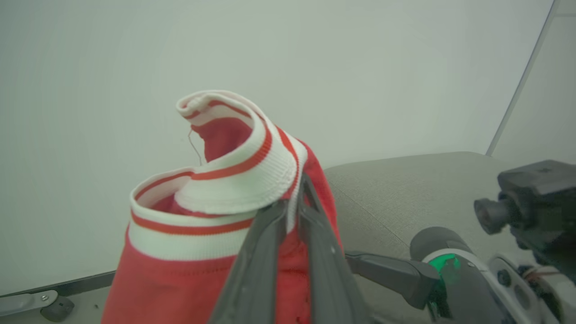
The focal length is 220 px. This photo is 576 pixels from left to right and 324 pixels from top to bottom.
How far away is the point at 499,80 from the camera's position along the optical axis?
1.13 m

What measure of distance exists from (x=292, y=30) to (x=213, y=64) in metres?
0.22

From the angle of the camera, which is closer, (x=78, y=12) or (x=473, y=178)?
(x=78, y=12)

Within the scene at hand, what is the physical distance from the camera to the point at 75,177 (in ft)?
1.51

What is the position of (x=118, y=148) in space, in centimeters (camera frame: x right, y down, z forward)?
(-38.2, -5.0, 48.0)

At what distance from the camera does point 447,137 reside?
1.12 m

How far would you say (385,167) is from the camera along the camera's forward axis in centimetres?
75.4

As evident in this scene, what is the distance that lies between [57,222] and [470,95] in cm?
161.9

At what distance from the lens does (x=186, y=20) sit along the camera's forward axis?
1.447 feet

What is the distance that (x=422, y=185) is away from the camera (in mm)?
636

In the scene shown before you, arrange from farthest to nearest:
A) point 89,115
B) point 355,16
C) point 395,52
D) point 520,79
1. point 520,79
2. point 395,52
3. point 355,16
4. point 89,115

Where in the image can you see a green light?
[443,263]

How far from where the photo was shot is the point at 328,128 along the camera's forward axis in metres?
0.73

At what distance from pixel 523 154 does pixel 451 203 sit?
3.341ft

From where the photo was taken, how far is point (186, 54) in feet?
1.53

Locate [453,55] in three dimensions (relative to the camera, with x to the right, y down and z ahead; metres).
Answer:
(0.668, -0.470, 0.859)

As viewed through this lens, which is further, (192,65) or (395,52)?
(395,52)

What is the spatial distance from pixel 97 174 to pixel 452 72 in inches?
50.28
